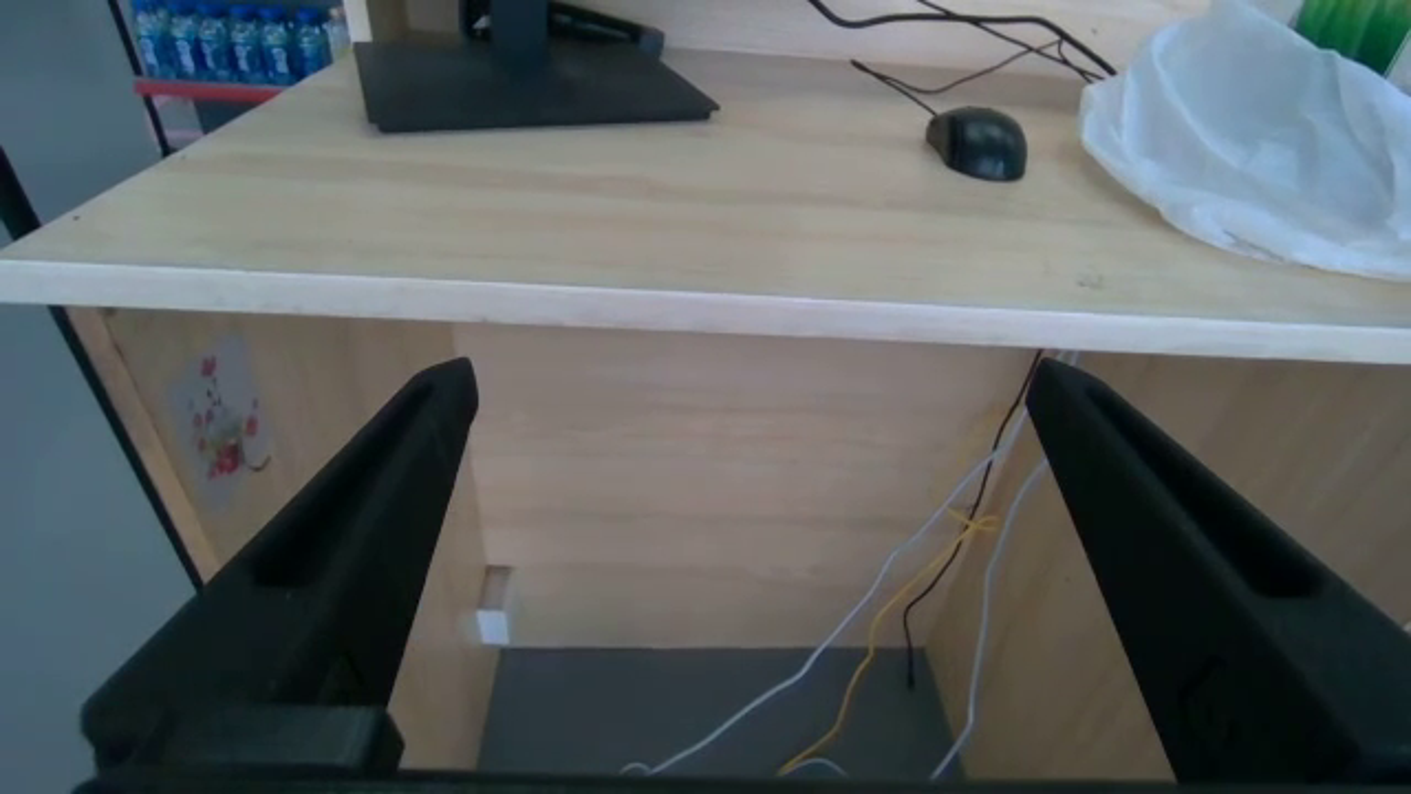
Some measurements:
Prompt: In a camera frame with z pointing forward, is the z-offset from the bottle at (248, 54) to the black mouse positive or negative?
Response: negative

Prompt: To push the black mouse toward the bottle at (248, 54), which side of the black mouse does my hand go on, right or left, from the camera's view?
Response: right

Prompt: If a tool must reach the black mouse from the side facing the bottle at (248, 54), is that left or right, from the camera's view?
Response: left

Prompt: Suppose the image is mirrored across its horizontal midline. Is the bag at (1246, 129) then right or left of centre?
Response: right

